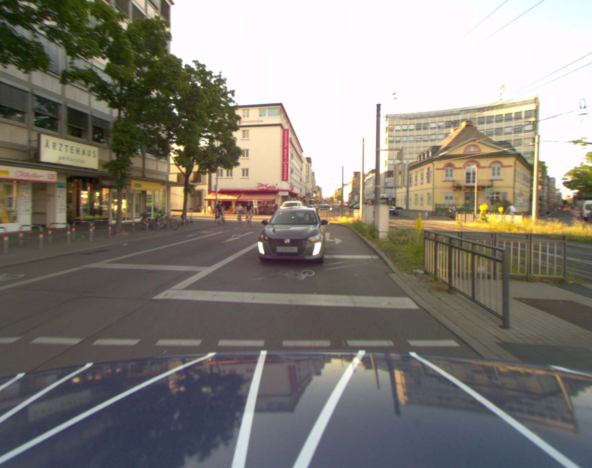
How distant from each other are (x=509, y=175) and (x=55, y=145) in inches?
2034

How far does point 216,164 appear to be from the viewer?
61.5 feet

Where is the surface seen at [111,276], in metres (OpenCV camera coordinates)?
(-4.47, 1.02, 6.61)

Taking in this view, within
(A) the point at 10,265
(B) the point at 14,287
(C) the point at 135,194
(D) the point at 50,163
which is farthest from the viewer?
(C) the point at 135,194

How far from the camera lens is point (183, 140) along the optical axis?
13.9m

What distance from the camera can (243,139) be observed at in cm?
4087

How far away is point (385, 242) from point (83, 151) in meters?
15.1

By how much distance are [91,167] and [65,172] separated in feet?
5.70

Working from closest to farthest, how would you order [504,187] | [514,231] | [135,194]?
[514,231] → [135,194] → [504,187]

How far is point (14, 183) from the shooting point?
34.2ft

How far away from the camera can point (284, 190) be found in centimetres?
4033

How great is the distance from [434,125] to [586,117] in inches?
2963

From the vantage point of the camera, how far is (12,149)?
11504 mm

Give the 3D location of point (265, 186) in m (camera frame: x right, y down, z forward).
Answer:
(-4.69, -6.88, 41.37)

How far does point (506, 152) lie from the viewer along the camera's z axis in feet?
141

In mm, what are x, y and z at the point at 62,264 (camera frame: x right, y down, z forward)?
(-6830, 899, 7845)

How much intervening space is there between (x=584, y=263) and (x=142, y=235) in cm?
1687

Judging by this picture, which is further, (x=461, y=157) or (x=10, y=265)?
(x=461, y=157)

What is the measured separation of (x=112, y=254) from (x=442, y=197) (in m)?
47.4

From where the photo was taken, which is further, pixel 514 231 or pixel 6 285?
pixel 514 231

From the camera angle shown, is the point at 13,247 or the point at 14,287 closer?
the point at 14,287

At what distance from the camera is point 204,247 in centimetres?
1143

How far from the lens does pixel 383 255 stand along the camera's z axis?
9.29 meters
